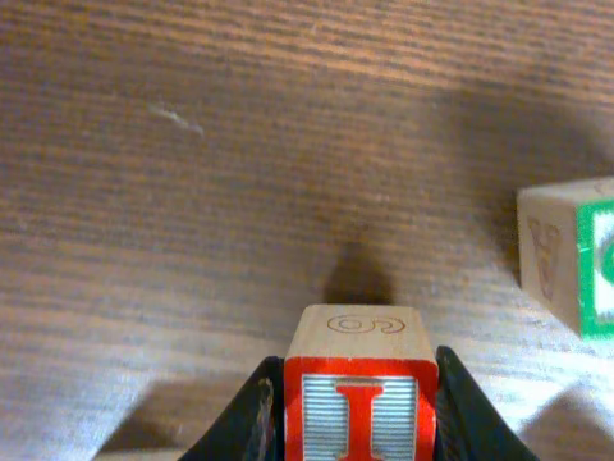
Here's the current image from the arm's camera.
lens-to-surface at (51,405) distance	13.2 centimetres
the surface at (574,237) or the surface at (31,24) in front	the surface at (574,237)
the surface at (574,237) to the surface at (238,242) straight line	8.2 centimetres
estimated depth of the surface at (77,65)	11.5 centimetres
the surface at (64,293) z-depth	12.6 centimetres
